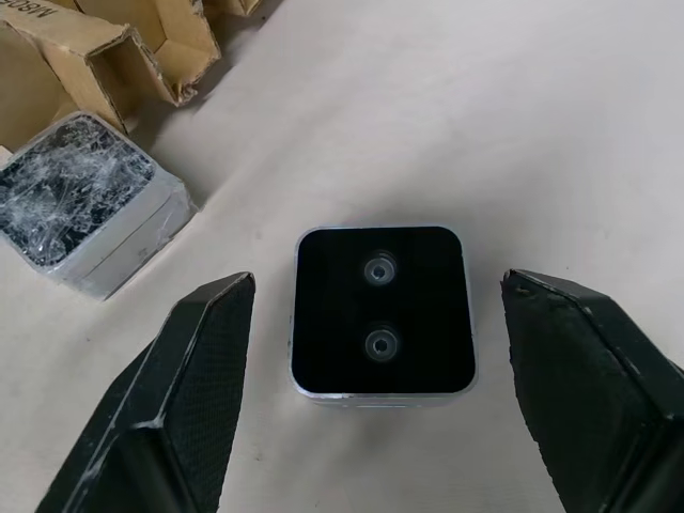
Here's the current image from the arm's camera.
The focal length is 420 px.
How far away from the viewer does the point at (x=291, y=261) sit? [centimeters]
12.7 cm
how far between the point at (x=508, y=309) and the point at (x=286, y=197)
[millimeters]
75 mm
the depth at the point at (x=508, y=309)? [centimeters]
10.1 cm
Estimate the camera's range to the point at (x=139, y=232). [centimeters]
12.2 cm
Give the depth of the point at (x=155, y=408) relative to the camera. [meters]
0.058 m
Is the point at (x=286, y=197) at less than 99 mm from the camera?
no
